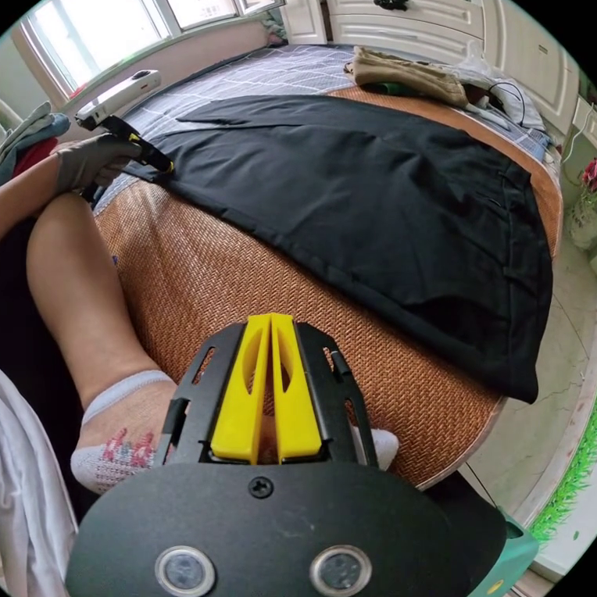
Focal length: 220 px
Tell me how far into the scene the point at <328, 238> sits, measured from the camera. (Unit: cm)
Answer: 21.0 centimeters.
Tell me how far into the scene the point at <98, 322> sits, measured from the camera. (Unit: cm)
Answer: 15.2 centimeters.
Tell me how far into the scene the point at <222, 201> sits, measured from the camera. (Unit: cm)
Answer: 26.1 centimeters.
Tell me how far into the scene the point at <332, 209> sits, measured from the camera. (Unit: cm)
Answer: 22.7 centimeters.
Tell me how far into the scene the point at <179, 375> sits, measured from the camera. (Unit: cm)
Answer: 16.1 centimeters.
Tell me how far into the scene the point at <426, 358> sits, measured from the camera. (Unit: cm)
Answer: 15.5 centimeters.
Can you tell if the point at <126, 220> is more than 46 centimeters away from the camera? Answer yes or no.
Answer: No.
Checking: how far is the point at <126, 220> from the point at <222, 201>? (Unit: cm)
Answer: 18.3 centimeters.
